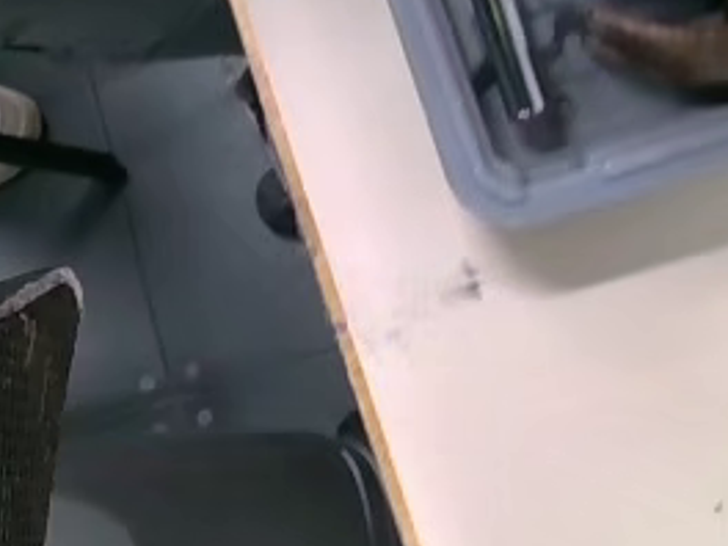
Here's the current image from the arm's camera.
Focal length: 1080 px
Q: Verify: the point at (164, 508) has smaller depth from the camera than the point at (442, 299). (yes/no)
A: No.
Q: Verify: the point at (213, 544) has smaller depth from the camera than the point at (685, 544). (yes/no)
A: No.
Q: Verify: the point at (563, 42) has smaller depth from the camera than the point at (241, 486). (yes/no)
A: Yes.
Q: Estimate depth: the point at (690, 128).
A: Roughly 0.213 m.
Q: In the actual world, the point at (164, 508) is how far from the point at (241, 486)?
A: 0.032 m
